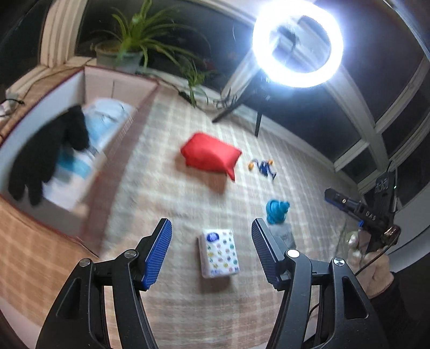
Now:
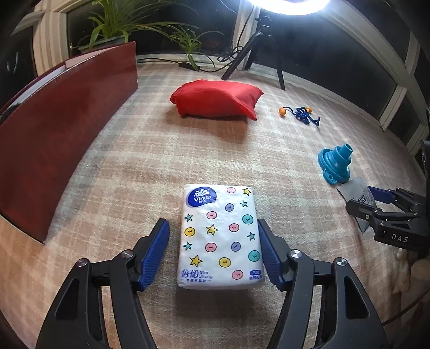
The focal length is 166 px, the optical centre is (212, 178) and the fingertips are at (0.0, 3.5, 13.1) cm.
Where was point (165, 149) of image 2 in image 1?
[178, 193]
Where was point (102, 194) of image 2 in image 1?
[143, 223]
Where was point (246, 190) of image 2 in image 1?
[230, 231]
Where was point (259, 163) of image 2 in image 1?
[230, 209]
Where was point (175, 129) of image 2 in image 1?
[183, 177]
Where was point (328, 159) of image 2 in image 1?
[272, 208]
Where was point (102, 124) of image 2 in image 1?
[127, 158]
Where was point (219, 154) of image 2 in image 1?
[210, 201]
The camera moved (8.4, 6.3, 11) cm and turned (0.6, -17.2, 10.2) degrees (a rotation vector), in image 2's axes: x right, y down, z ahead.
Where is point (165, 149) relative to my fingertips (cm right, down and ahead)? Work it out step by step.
In image 1: (178, 193)
Lens distortion: small
Corrected for the turn = (178, 193) rotated by (-0.6, 17.2, -10.2) degrees = (231, 196)
Parallax in x = 231 − 165 = 66 px
Pixels from centre = 231 − 212 = 19 px
Depth = (focal length × move right − pixels from centre × move ahead) / parallax = (166 × 8.4 − 19 × 11) / 66 = (1394.4 − 209) / 66 = 1185.4 / 66 = 18.0 cm
Right of the camera ≈ -5.3 cm
Down from the camera ≈ -3.3 cm
Offset = (right, down, depth) − fingertips = (-5.3, -3.3, 18.0) − (0.0, 3.5, 13.1) = (-5.3, -6.8, 4.9) cm
Would closing now pinch that exact spot? no
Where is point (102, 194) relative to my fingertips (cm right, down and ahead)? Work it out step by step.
In image 1: (143, 223)
Lens distortion: too large to triangulate
Estimated depth ≈ 13.0 cm
Right of the camera ≈ -10.2 cm
Down from the camera ≈ 1.4 cm
Offset = (right, down, depth) − fingertips = (-10.2, 1.4, 13.0) − (0.0, 3.5, 13.1) = (-10.2, -2.1, -0.1) cm
Would closing now pinch that exact spot? no
